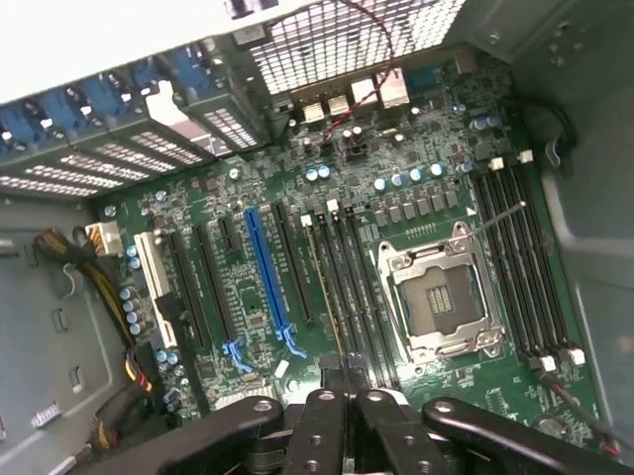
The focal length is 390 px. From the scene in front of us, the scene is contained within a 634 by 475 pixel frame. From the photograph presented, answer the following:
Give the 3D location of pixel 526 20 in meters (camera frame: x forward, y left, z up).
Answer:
(0.190, -0.104, 0.110)

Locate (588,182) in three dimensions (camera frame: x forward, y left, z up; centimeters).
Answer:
(23.7, -16.8, 3.7)

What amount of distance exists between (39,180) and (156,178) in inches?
3.24

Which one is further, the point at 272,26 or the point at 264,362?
the point at 264,362

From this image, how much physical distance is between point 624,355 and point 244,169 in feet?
0.926

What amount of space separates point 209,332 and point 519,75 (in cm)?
29.0

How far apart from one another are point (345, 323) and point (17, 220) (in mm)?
220

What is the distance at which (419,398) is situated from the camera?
0.288 m

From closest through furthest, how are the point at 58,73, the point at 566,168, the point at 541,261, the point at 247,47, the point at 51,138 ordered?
the point at 58,73 < the point at 247,47 < the point at 51,138 < the point at 566,168 < the point at 541,261

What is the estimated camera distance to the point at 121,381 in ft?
0.918

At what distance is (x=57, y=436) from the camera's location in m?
0.216

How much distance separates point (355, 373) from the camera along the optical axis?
0.136 meters

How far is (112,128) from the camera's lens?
0.184 metres

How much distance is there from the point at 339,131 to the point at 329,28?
0.101 metres

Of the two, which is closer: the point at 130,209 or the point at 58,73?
the point at 58,73

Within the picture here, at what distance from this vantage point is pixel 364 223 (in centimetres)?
28.6

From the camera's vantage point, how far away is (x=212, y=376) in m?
0.297

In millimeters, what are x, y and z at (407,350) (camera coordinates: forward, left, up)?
(286, -67, -80)

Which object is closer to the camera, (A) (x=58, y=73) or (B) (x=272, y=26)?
(A) (x=58, y=73)

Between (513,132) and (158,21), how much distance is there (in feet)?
0.799

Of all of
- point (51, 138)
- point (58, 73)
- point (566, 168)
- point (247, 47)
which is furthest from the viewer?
point (566, 168)

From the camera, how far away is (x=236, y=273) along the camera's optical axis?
293 millimetres

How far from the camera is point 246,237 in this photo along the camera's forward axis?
0.958ft
